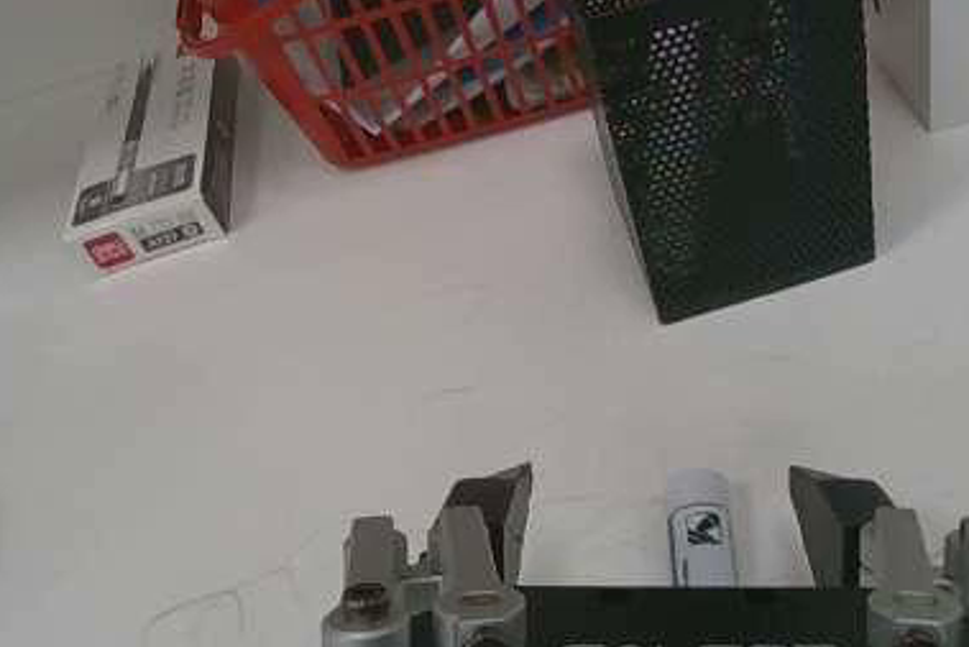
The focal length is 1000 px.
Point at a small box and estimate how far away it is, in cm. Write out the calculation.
Pixel: (152, 152)
Edge pixels: (85, 155), (232, 172)
Span in pixels = √((232 - 85)² + (172 - 155)²) = 148 px
Physical span ≈ 6.6 cm
Depth = focal length · physical span / span in pixels = 1000 · 6.6 / 148 = 44.6 cm
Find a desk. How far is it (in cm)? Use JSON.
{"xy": [960, 418], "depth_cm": 27.1}
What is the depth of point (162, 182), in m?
0.402
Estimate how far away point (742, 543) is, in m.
0.257
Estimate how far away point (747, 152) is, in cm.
28.0
